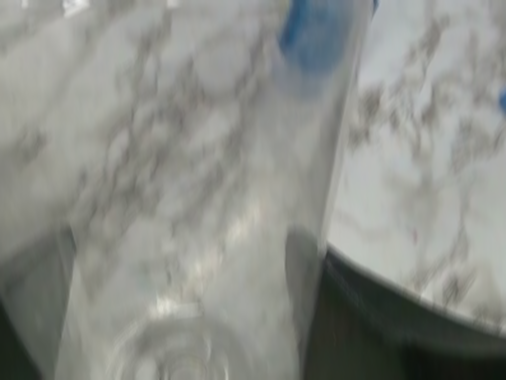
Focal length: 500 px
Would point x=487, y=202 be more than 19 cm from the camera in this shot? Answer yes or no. yes
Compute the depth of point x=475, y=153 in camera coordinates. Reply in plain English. That's 46.8 cm.
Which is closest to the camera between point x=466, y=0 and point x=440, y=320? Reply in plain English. The closer one is point x=440, y=320.
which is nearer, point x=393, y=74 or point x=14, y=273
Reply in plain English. Closer: point x=14, y=273
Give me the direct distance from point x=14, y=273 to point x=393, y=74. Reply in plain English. Somewhere around 45.4 cm.
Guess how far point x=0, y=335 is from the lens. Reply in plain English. Roughly 9.1 cm from the viewpoint.
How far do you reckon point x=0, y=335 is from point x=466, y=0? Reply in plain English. It comes to 61.6 cm.
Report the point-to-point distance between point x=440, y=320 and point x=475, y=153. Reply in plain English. I get 42.4 cm.
